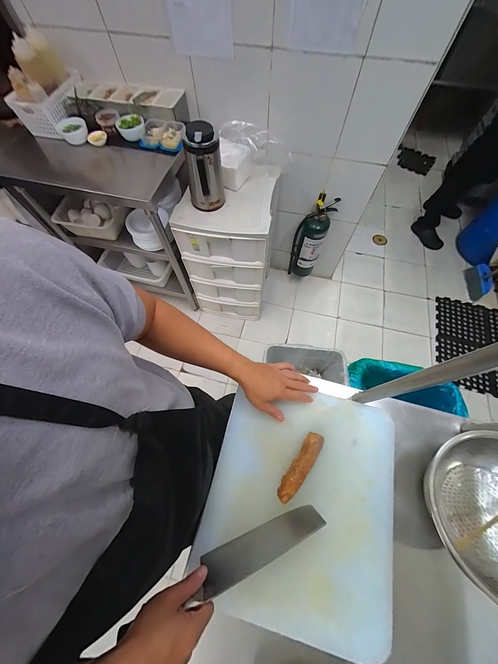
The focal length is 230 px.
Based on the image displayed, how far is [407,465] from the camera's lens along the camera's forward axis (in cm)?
50.6

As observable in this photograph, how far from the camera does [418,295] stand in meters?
1.719

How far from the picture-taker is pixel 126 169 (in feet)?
3.305

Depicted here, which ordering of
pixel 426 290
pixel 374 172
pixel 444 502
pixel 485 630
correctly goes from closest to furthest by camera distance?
1. pixel 444 502
2. pixel 485 630
3. pixel 374 172
4. pixel 426 290

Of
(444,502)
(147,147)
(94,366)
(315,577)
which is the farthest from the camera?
(147,147)

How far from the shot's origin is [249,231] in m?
0.940

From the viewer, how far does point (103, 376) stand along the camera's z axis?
213 millimetres

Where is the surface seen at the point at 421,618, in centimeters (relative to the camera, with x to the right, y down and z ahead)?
(31.3, 52.0, 42.4)

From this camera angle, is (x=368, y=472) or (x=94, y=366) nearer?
(x=94, y=366)

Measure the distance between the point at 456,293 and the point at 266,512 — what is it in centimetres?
200.2

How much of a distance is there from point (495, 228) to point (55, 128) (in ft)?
8.486

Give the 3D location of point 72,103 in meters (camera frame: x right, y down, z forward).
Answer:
(-0.711, -0.921, 0.940)

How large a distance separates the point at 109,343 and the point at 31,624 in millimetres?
211

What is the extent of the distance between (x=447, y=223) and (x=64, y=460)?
265.9 centimetres

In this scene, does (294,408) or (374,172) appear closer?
(294,408)

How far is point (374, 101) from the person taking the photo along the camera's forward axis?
34.13 inches

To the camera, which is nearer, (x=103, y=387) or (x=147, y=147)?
(x=103, y=387)

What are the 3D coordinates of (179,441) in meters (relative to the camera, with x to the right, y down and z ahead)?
(-0.093, 0.145, 0.310)

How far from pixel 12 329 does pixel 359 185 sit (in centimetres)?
137.1

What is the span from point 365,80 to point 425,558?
1.386 m

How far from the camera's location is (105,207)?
1.174 m

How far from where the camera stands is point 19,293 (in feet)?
0.542

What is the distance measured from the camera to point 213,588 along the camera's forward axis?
13.56 inches
